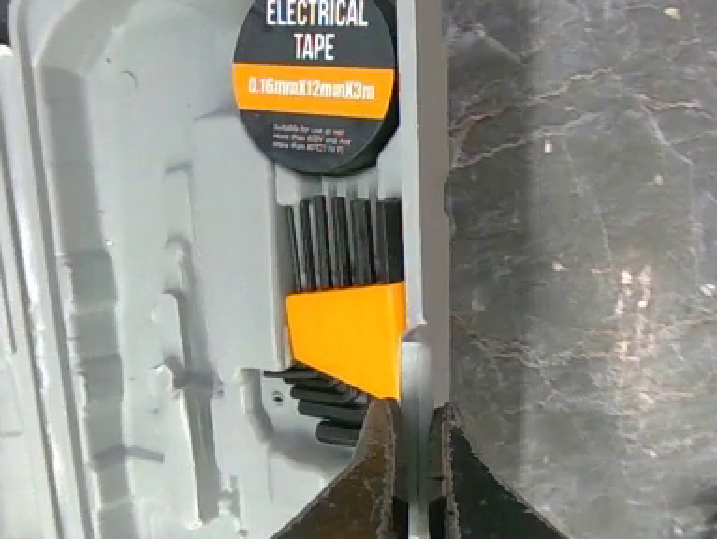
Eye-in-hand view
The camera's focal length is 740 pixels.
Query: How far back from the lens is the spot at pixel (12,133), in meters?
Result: 0.212 m
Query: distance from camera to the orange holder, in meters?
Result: 0.167 m
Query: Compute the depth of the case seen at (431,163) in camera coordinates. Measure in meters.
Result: 0.149 m
